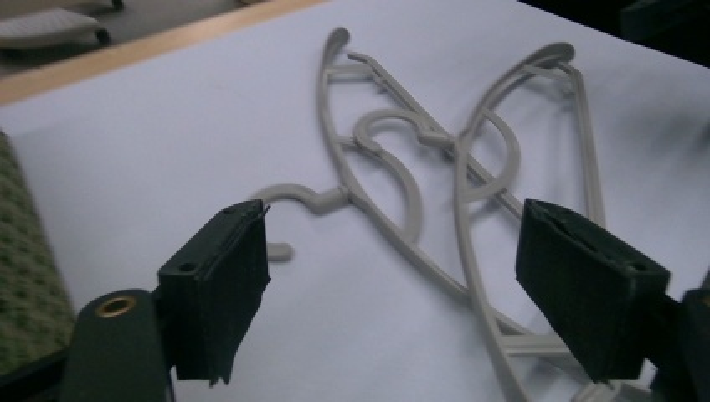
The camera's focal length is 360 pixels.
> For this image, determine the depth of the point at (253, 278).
about 86 mm
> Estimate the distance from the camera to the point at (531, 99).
about 367 mm
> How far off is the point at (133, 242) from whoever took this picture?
about 244 mm
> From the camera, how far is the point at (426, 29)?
about 458 mm
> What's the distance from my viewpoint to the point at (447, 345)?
about 206 mm
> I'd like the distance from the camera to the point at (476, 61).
about 412 mm
